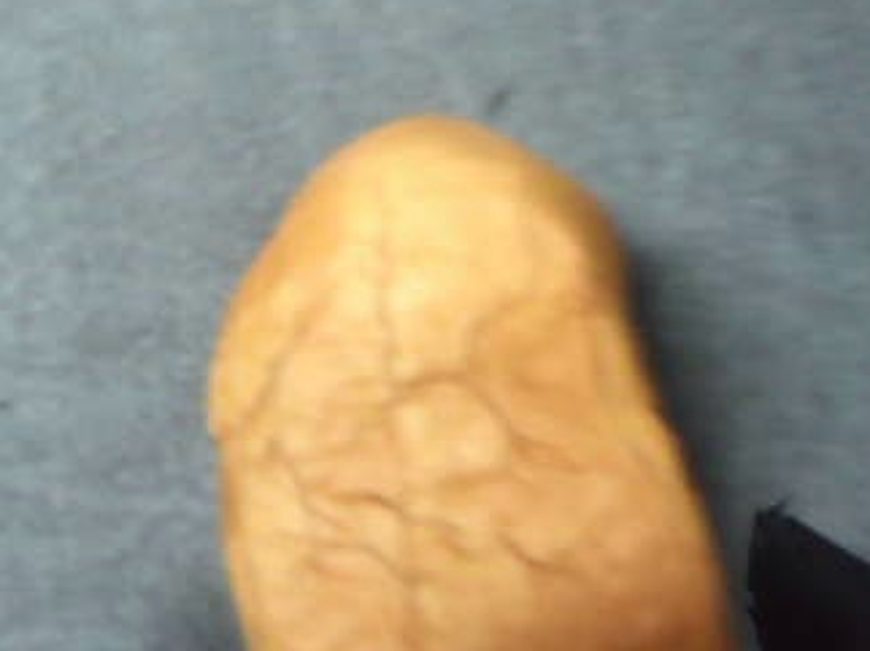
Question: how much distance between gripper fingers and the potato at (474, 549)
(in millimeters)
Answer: 13mm.

